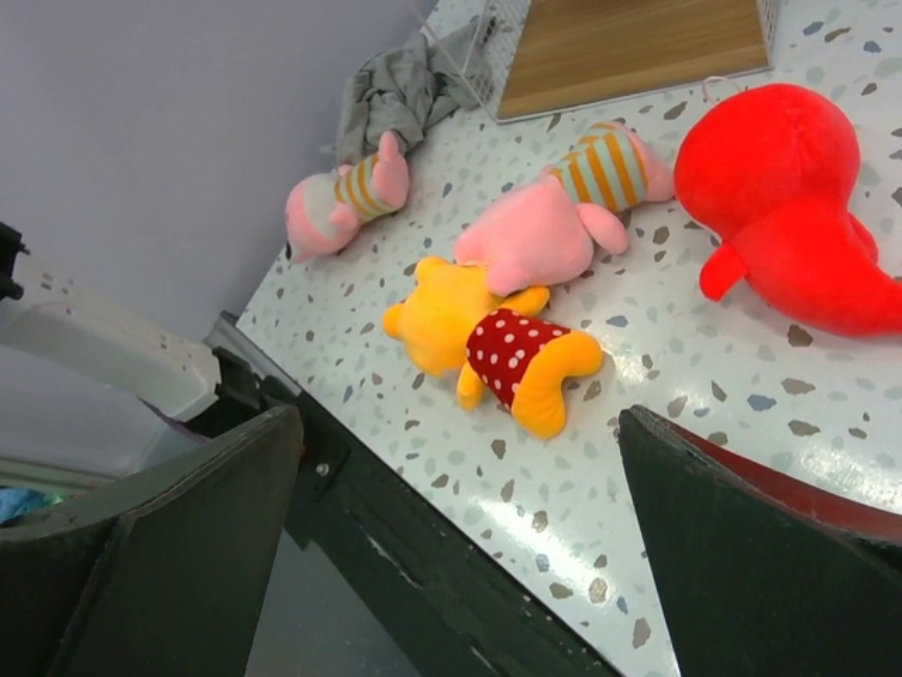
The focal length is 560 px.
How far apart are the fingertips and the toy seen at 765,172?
approx. 0.332 m

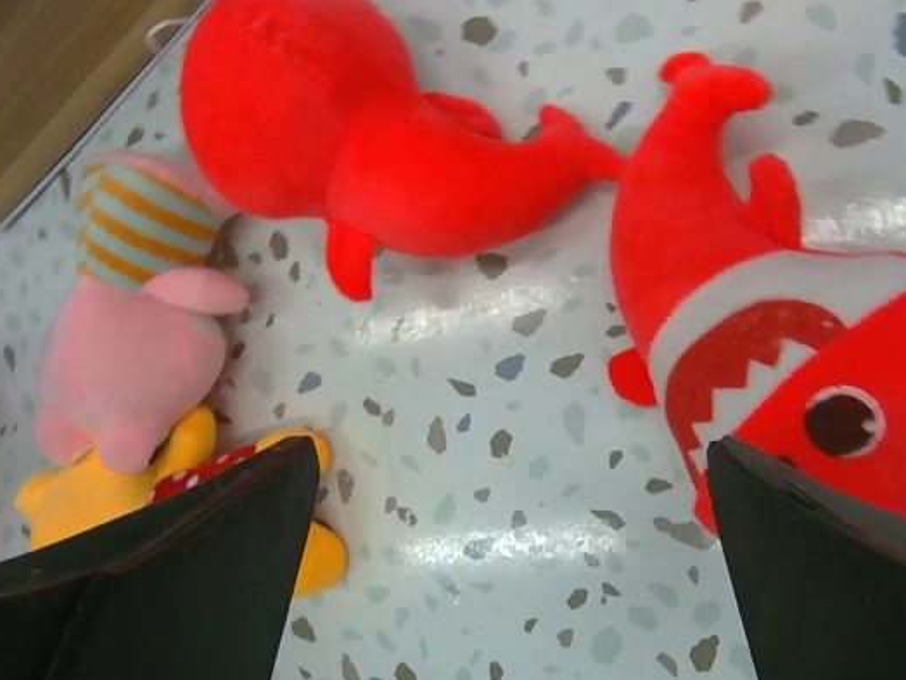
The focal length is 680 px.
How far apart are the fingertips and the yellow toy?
approx. 0.360 m

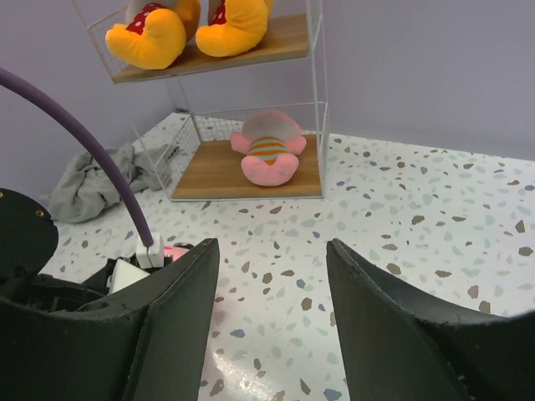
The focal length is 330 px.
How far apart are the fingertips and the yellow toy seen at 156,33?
approx. 0.370 m

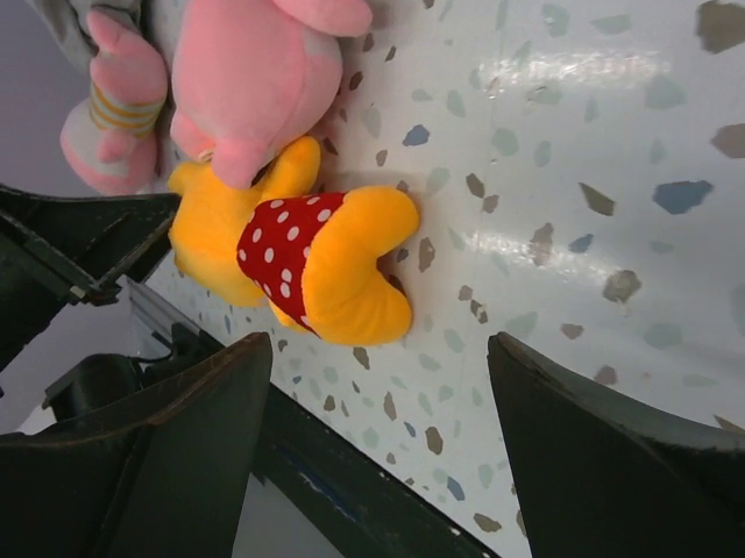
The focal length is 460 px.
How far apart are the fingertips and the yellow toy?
approx. 0.123 m

